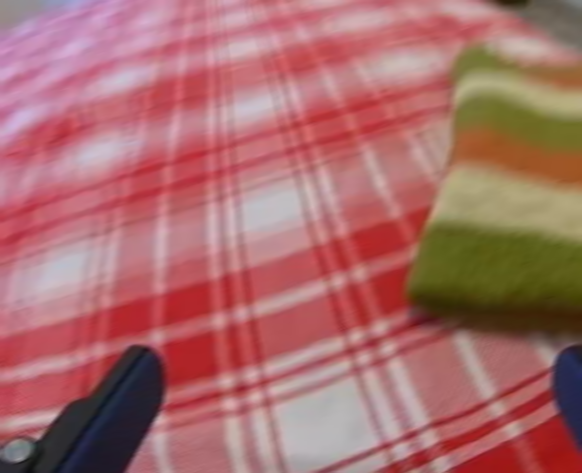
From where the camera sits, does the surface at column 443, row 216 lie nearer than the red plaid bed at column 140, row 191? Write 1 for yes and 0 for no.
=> 1
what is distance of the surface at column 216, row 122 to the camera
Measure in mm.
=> about 445 millimetres
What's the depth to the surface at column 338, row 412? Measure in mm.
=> about 215 millimetres
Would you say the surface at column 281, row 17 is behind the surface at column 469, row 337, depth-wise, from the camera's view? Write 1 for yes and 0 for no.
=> 1
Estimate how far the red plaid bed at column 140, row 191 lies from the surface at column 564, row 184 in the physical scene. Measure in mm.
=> about 319 millimetres
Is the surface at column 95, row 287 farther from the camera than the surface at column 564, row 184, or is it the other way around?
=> the surface at column 95, row 287
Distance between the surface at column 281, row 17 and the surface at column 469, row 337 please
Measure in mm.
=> about 607 millimetres
